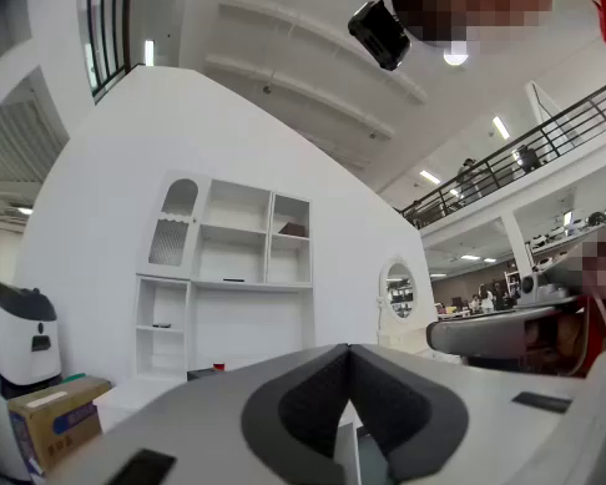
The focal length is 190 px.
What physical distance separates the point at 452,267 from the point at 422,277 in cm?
537.7

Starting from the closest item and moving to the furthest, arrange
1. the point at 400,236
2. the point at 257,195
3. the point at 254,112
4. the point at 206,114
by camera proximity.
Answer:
the point at 257,195 → the point at 206,114 → the point at 254,112 → the point at 400,236

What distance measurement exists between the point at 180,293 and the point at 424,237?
15.705 ft

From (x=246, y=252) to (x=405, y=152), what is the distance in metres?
5.709

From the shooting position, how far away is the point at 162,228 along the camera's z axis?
0.903 metres

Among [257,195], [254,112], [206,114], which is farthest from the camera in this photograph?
[254,112]

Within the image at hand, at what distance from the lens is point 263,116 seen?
1.776 metres

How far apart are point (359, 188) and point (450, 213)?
9.437ft

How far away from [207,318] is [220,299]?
13.5cm

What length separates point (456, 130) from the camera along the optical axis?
3639 millimetres

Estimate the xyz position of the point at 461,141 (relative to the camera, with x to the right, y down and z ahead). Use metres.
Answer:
(4.341, -3.011, 3.890)

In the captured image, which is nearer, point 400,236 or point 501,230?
point 400,236

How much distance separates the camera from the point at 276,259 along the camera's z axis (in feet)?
4.402

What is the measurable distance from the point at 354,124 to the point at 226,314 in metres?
5.154

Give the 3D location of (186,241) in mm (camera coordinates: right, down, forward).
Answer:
(-607, -14, 927)

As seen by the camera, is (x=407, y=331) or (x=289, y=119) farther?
(x=289, y=119)

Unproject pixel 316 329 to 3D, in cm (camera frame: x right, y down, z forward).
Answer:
(6.8, 51.5, 103.8)

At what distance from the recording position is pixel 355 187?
1.946 meters

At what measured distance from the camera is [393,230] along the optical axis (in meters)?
1.975

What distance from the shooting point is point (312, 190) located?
1688 mm

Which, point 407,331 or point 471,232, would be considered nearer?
point 407,331

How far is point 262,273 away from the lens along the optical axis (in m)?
1.098

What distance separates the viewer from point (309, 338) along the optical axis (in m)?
1.084
